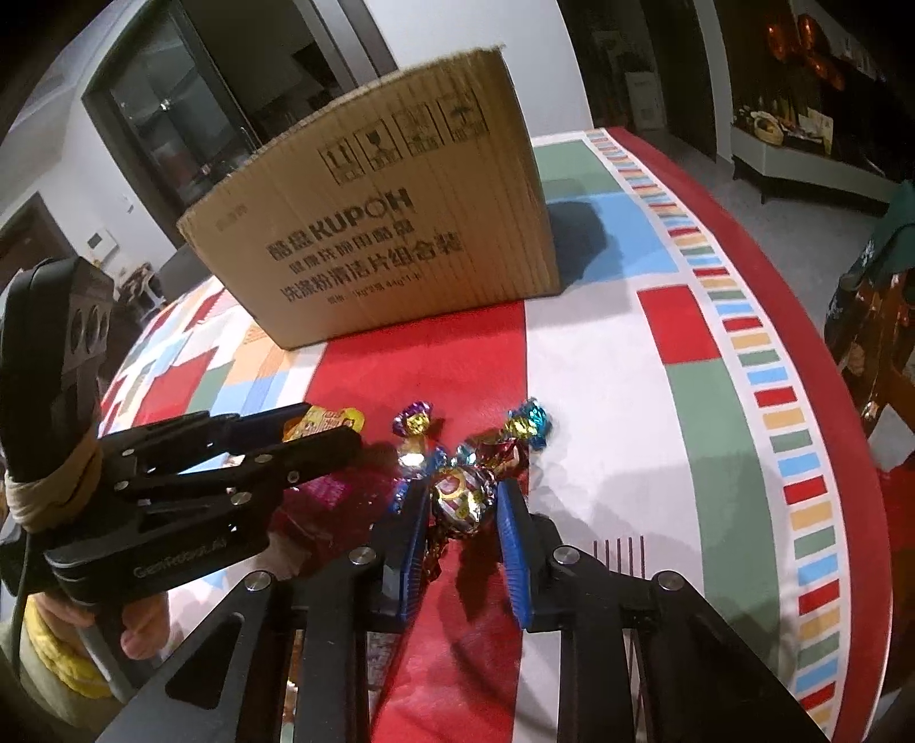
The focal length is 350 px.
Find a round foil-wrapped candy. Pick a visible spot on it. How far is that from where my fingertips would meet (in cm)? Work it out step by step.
Where the fingertips would meet: at (465, 490), depth ≈ 12.9 cm
Round foil-wrapped candy: at (462, 491), depth ≈ 11.8 cm
Forward = object depth − fingertip depth = 11.8 − 12.9 = -1.1 cm
Right of the fingertips ≈ -0.1 cm
Down from the fingertips ≈ -0.3 cm
Total distance = √(forward² + right² + down²) = √((-1.1)² + (-0.1)² + (-0.3)²) = 1.1 cm
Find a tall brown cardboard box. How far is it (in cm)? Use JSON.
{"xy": [395, 204], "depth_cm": 16.3}
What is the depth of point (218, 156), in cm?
111.1
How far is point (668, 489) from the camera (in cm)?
12.4
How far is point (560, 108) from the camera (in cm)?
90.5
